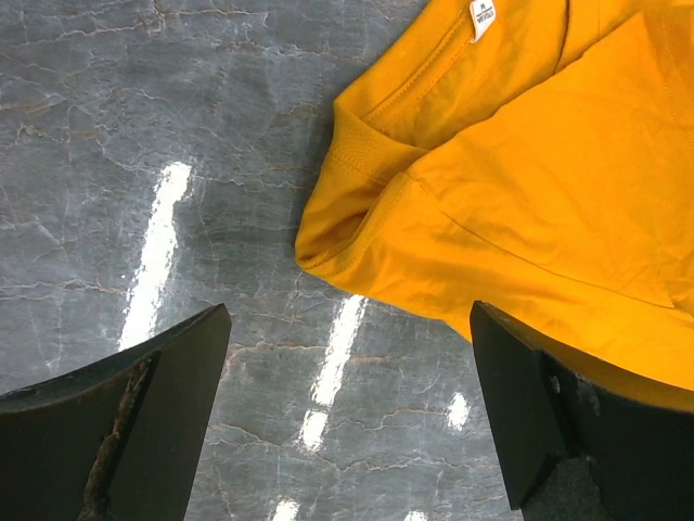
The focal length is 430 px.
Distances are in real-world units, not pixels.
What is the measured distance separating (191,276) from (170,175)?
0.05 metres

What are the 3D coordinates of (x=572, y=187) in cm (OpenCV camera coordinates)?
(11.9, -4.1, 22.9)

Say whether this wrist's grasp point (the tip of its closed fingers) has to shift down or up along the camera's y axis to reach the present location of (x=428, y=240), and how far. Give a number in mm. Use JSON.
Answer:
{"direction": "up", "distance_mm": 29}

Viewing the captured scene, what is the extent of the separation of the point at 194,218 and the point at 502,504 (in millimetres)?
255

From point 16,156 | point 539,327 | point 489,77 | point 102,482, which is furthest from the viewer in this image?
point 539,327

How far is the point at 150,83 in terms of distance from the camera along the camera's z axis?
17.9 centimetres

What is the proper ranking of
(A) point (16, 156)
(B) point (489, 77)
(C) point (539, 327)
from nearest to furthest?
(A) point (16, 156) < (B) point (489, 77) < (C) point (539, 327)

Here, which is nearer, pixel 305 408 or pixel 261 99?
pixel 261 99

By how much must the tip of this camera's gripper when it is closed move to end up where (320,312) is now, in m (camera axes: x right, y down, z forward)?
(-0.015, 0.007, 0.067)

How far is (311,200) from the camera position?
0.20 meters

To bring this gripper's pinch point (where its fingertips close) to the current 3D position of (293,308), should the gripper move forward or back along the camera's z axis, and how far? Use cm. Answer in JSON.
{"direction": "forward", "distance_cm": 6.3}

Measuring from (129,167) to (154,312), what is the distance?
0.07 m

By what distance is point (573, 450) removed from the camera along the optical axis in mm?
82

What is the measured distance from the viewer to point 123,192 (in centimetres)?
18.4

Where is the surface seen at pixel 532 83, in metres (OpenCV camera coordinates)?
(0.091, -0.091, 0.214)

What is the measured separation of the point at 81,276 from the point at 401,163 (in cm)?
15.2

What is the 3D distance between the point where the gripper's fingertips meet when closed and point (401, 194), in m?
0.07

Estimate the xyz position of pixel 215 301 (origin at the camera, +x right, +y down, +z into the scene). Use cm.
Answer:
(-6.6, 1.9, 20.3)

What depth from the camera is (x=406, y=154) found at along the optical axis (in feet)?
0.64

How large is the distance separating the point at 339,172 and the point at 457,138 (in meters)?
0.06

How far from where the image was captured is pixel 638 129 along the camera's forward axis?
0.23 meters

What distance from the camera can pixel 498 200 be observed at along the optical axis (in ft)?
0.70

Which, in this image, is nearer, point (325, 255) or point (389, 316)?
point (325, 255)

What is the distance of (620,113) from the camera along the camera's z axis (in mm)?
227

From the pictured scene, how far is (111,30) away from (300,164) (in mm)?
93

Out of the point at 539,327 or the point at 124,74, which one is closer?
the point at 124,74

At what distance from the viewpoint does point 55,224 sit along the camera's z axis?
18.0cm
